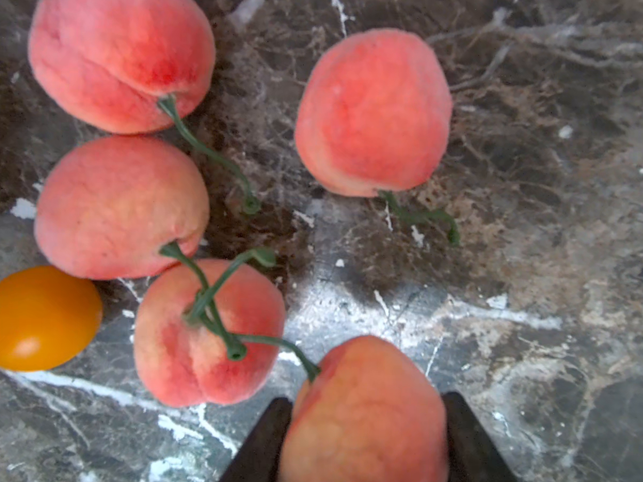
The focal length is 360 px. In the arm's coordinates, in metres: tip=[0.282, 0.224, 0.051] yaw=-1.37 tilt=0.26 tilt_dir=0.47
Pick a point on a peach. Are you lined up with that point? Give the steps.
Peach: at (363, 457)
Spot straight below the gripper: (377, 329)
Error right in the image ≈ 0.001 m
Error up in the image ≈ 0.014 m (measured parallel to the ground, though from here the point appears below the landing spot)
Image right, in the arm's axes = (cos(yaw), sin(yaw)) = (cos(-1.37), sin(-1.37)) = (0.199, -0.980)
Image up, in the arm's axes = (-sin(yaw), cos(yaw)) = (0.980, 0.199)
Move = error right * image right + error up * image up = 0.001 * (0.199, -0.980) + 0.014 * (0.980, 0.199) = (0.014, 0.002) m
Target = tip + move = (0.282, 0.224) + (0.014, 0.002) = (0.296, 0.226) m
Distance to move = sqrt(0.014^2 + 0.002^2) = 0.014 m
Lined up (within 0.02 m)? 0.014 < 0.02, so yes
